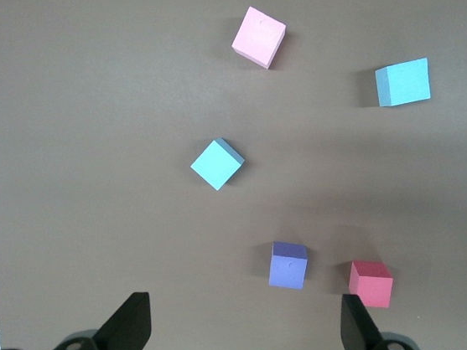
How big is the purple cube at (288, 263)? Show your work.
True size ≈ 8.0 cm
Endpoints: (286, 287), (291, 243)
Size in the image = √((291 − 286)² + (287 − 243)²) = 44 px
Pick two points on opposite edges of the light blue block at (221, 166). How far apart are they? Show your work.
True size ≈ 5.8 cm
Endpoints: (204, 151), (231, 175)
Size in the image = √((231 − 204)² + (175 − 151)²) = 36 px
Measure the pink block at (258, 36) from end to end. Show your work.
True size ≈ 6.4 cm
Endpoints: (248, 58), (268, 17)
Size in the image = √((268 − 248)² + (58 − 17)²) = 46 px
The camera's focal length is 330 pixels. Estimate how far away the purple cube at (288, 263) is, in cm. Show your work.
Depth = focal length × true size ÷ size in the image = 330 × 8.0 ÷ 44 = 60.0 cm
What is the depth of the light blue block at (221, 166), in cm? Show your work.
Depth = focal length × true size ÷ size in the image = 330 × 5.8 ÷ 36 = 53.2 cm
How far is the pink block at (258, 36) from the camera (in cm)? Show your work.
Depth = focal length × true size ÷ size in the image = 330 × 6.4 ÷ 46 = 45.9 cm
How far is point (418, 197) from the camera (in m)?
0.59
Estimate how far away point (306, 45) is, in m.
0.54
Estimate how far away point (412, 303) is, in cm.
64.2
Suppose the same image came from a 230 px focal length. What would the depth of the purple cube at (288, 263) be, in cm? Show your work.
Depth = focal length × true size ÷ size in the image = 230 × 8.0 ÷ 44 = 41.8 cm
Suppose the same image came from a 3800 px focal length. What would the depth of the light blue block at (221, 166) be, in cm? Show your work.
Depth = focal length × true size ÷ size in the image = 3800 × 5.8 ÷ 36 = 612.2 cm
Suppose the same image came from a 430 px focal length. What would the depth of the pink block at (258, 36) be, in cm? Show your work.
Depth = focal length × true size ÷ size in the image = 430 × 6.4 ÷ 46 = 59.8 cm
